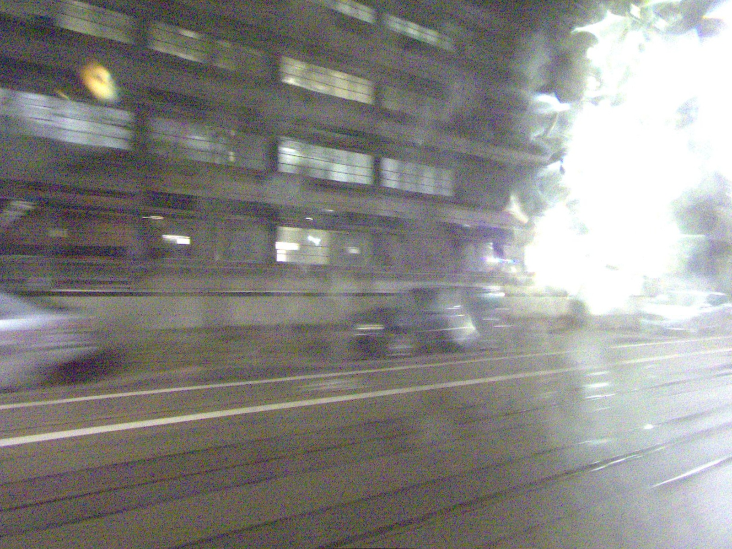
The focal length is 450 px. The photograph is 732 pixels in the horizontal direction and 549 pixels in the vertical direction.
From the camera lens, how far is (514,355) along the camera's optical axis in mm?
9838

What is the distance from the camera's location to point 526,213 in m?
30.9

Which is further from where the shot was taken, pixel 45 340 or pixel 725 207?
pixel 725 207

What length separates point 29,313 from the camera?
6.51 m

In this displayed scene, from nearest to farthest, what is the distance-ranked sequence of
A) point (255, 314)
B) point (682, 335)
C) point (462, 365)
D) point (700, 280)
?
1. point (462, 365)
2. point (255, 314)
3. point (682, 335)
4. point (700, 280)

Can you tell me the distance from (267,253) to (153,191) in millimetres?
5598

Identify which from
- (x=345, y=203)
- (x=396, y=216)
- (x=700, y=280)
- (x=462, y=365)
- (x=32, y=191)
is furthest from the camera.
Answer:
(x=700, y=280)

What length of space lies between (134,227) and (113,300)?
9.46 m

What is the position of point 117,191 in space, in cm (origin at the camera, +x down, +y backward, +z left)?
(-338, -1917, 1044)

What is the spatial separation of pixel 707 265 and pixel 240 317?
123 feet

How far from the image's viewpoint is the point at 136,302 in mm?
11291

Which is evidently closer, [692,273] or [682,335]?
[682,335]

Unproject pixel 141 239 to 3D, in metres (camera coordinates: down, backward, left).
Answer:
(-1.46, -19.56, 9.63)

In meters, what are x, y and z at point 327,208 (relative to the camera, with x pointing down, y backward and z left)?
(-3.29, -23.42, 1.96)

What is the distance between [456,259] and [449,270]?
7.44ft

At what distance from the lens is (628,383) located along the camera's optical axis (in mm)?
7022

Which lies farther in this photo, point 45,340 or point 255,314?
point 255,314

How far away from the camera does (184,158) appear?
27.9 ft

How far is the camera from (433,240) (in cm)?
2697

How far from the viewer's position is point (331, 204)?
23504 millimetres

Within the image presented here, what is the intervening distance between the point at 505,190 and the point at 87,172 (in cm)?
2345

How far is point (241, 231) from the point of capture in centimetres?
2144

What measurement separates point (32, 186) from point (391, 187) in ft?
50.9
